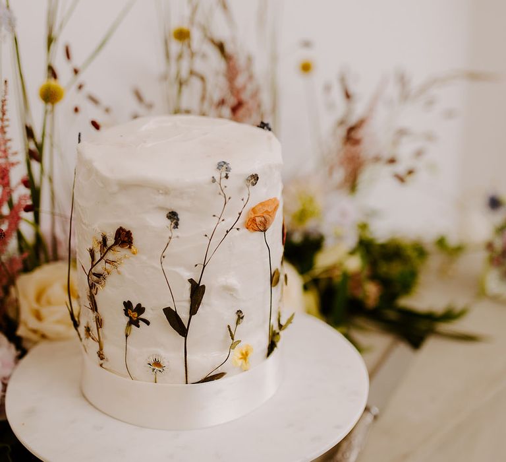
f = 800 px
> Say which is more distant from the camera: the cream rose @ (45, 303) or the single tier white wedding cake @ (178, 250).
cream rose
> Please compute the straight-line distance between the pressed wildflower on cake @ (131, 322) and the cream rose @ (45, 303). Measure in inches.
6
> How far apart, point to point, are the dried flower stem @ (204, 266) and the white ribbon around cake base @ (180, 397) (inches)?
4
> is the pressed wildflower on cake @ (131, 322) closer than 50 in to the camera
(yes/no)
yes
